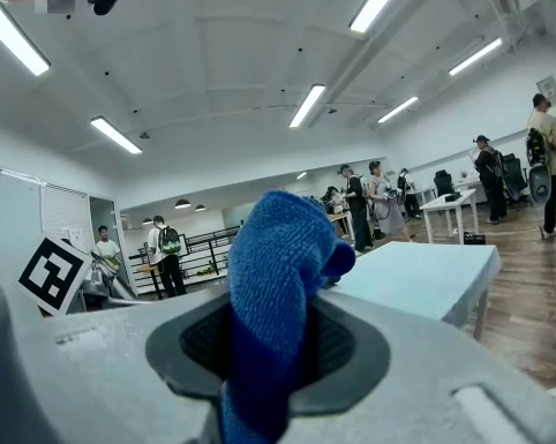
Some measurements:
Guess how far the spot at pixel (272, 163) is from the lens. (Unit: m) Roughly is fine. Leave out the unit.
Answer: 4.1
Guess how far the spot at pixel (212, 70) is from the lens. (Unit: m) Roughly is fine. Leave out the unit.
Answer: 2.0
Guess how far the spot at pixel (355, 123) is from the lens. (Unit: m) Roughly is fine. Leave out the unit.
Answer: 4.5
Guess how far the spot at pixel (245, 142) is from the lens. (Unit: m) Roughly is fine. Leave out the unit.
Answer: 3.9
